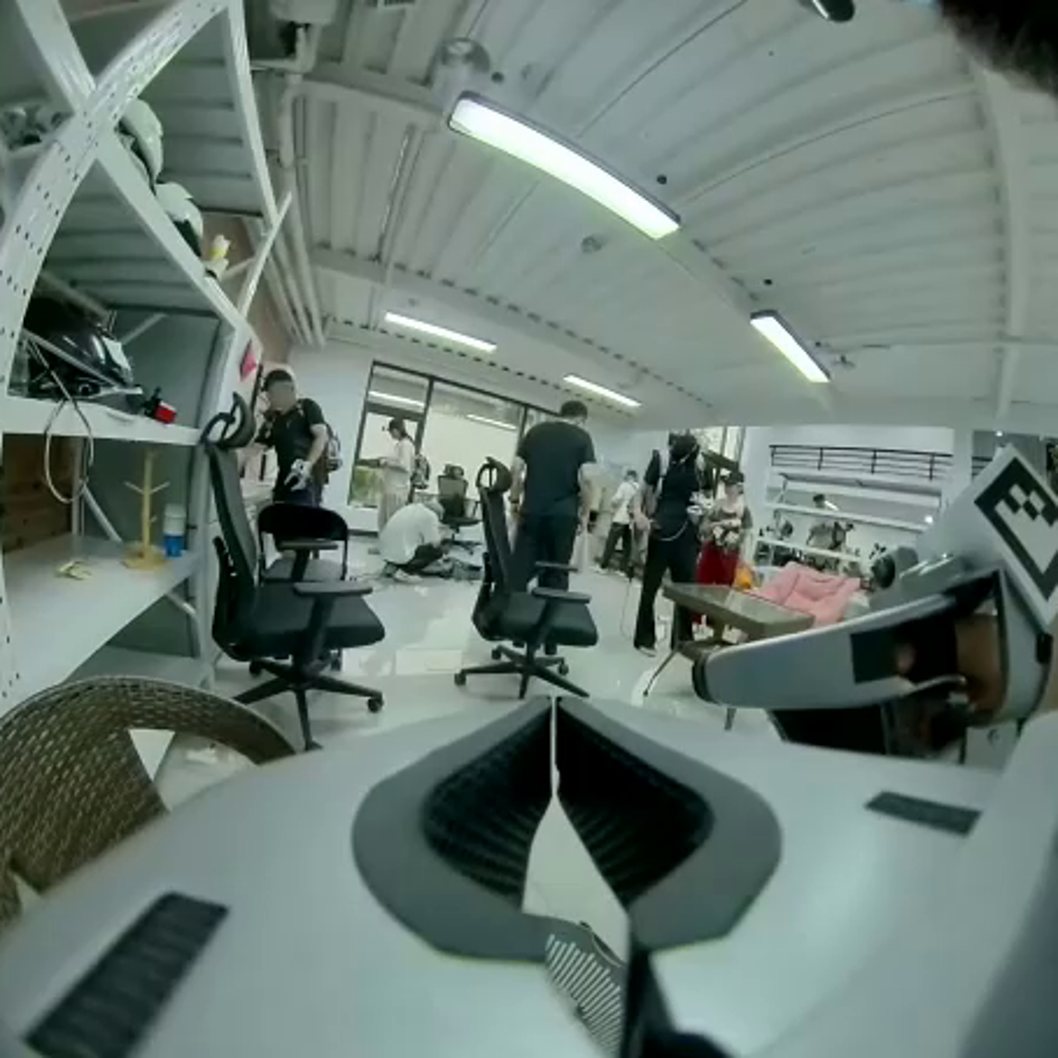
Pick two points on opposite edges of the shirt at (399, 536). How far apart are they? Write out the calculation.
Actual size ≈ 56.3 cm
Endpoints: (380, 548), (435, 517)
Apparent size = √((435 − 380)² + (548 − 517)²) = 63 px
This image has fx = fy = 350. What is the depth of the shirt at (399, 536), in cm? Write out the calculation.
Depth = focal length × actual size ÷ apparent size = 350 × 56.3 ÷ 63 = 312.8 cm
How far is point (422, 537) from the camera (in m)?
3.110
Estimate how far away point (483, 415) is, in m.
5.193
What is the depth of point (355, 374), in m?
4.217
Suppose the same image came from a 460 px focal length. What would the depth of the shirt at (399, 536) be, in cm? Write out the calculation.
Depth = focal length × actual size ÷ apparent size = 460 × 56.3 ÷ 63 = 411.1 cm
